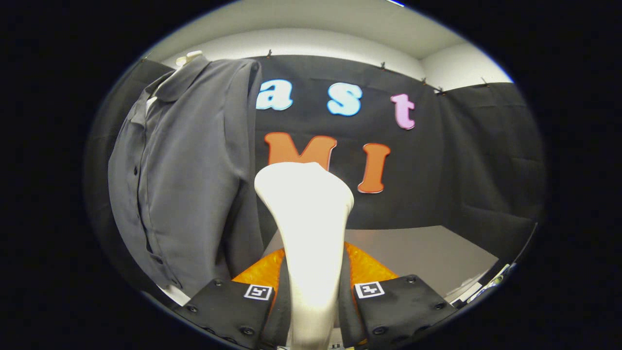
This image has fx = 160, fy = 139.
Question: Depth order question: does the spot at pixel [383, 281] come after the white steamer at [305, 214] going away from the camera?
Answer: No

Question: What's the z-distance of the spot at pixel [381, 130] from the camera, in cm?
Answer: 93.8 centimetres

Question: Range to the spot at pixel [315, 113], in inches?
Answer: 35.4 inches

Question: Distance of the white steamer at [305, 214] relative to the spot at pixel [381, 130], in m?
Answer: 1.021 metres

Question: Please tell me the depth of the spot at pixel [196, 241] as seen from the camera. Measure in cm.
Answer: 16.7 centimetres

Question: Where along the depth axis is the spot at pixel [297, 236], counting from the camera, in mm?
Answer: 108 millimetres

